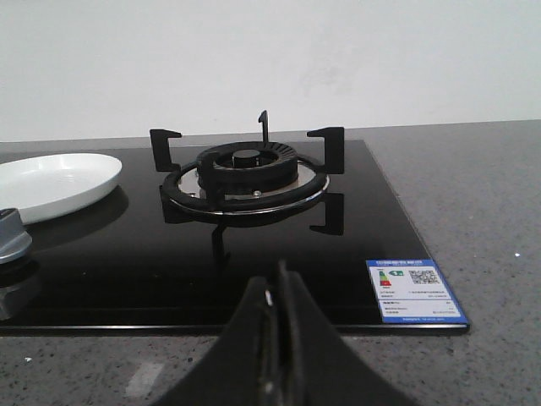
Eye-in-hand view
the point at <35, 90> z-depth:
72.2 centimetres
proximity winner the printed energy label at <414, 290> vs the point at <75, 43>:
The printed energy label at <414, 290>
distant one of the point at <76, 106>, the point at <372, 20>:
The point at <76, 106>
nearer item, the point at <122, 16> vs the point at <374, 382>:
The point at <374, 382>
